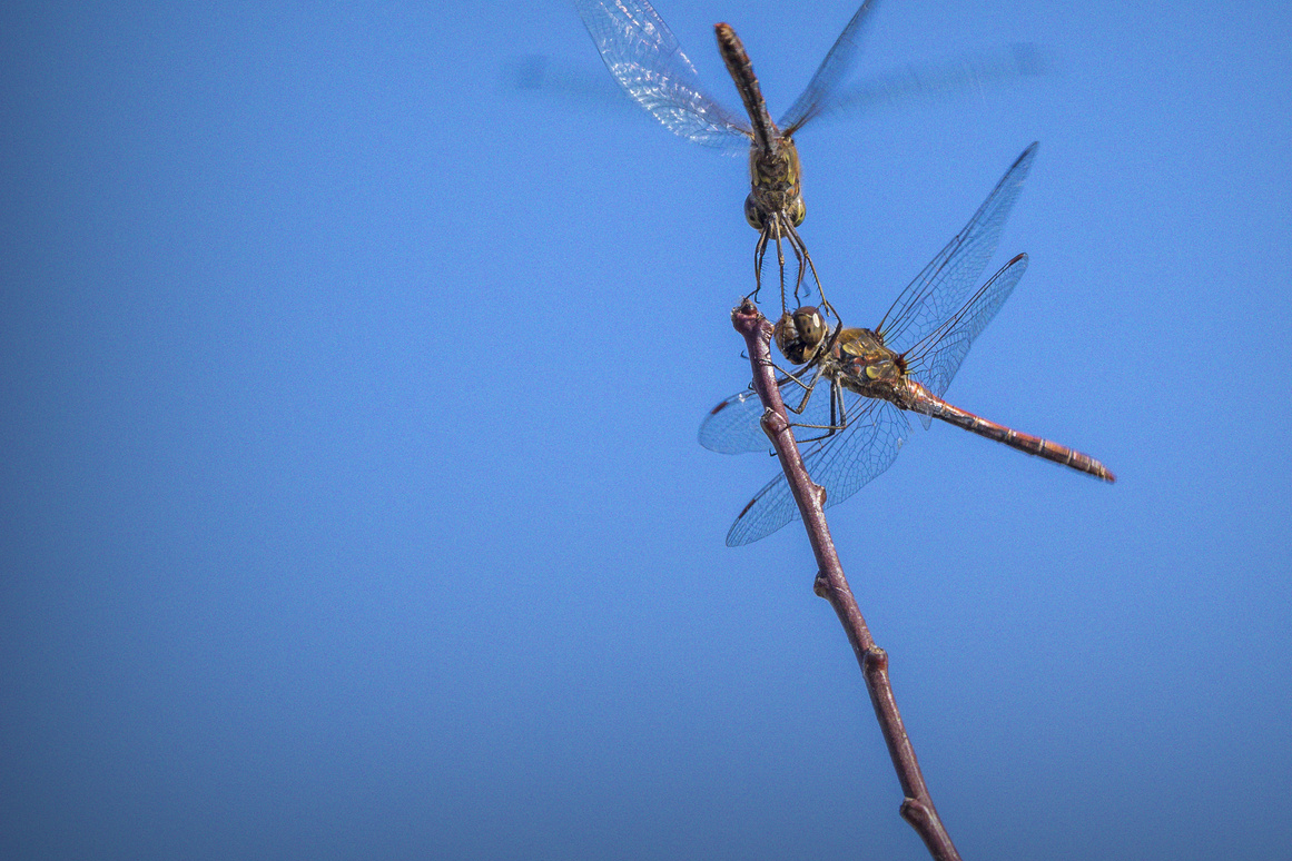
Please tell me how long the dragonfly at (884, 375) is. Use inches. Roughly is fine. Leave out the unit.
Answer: 2
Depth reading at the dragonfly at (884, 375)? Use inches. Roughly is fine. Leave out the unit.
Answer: 6
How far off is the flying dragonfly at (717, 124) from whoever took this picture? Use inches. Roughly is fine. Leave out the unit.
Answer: 6
